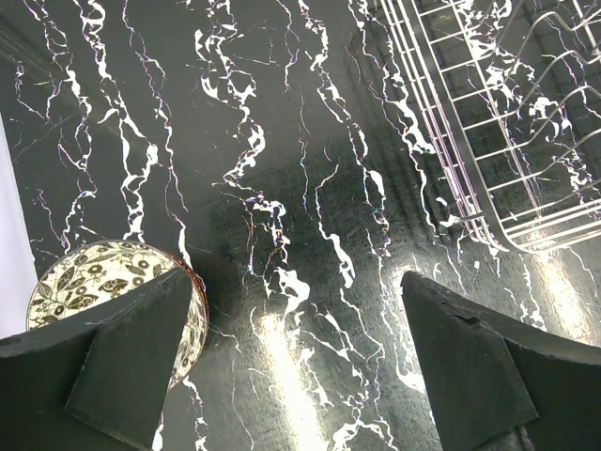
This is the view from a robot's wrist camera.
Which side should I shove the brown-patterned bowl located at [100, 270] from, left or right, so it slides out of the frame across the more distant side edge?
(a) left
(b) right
(a)
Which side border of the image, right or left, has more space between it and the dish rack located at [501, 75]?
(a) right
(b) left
(b)
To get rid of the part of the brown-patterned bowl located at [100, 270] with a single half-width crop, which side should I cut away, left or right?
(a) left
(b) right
(a)
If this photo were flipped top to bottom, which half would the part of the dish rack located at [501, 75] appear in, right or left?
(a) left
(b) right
(b)
